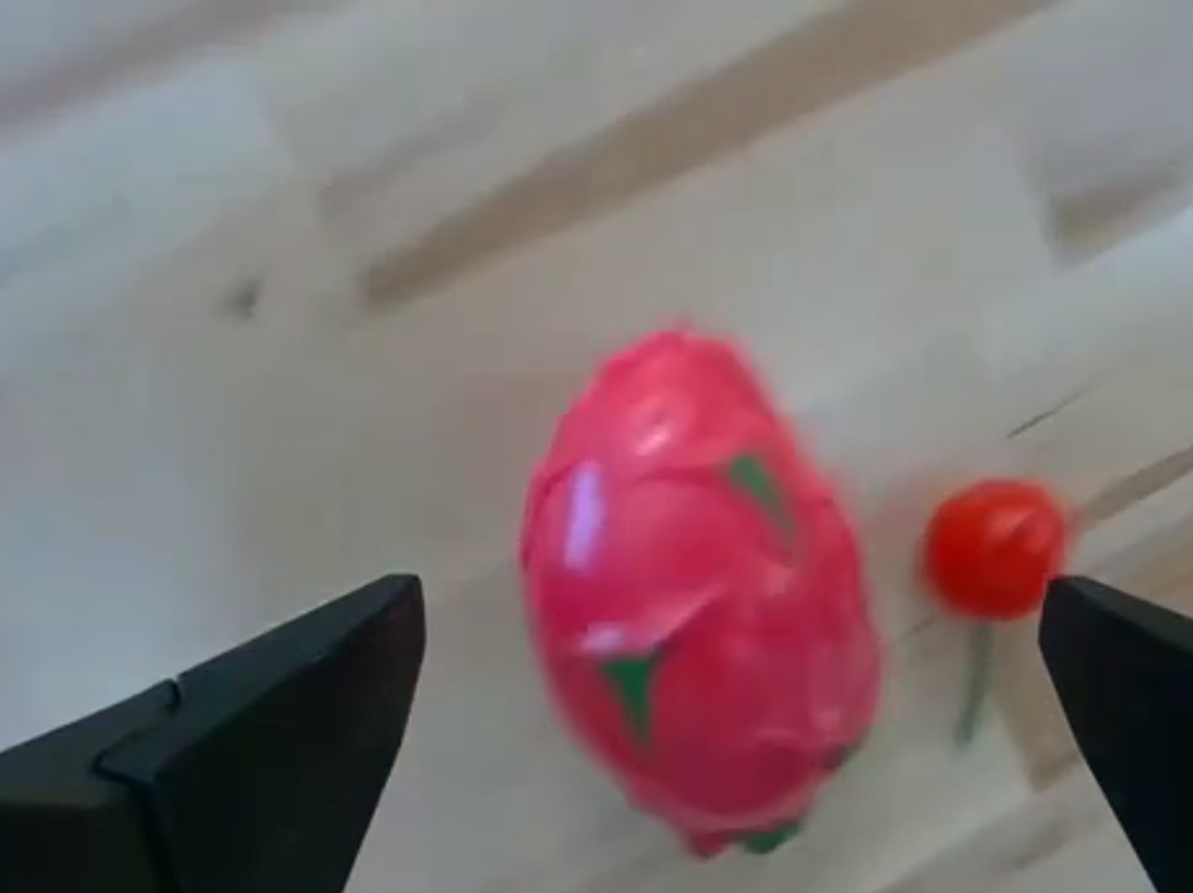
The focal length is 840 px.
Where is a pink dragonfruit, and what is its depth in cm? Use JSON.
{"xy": [692, 622], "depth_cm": 9.8}
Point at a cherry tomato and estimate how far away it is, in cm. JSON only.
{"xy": [992, 547], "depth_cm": 13.5}
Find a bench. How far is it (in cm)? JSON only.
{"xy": [151, 389], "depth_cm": 12.4}
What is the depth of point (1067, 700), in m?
0.103
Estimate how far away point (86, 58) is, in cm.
11.9
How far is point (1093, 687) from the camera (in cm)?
9.7
